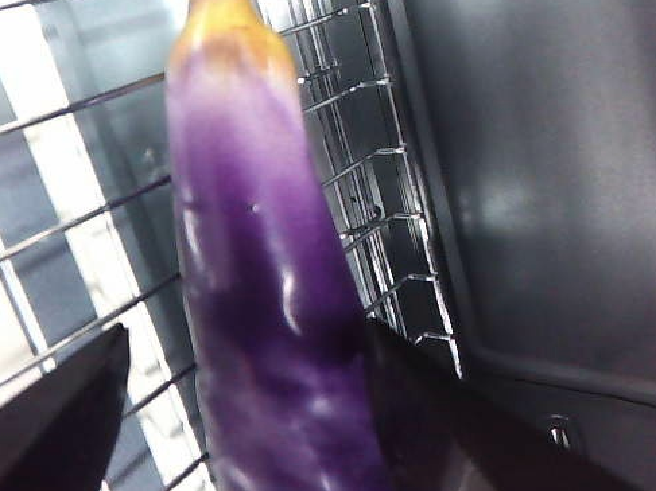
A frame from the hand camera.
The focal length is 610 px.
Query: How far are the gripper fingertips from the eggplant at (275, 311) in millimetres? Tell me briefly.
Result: About 13 millimetres from the eggplant at (275, 311).
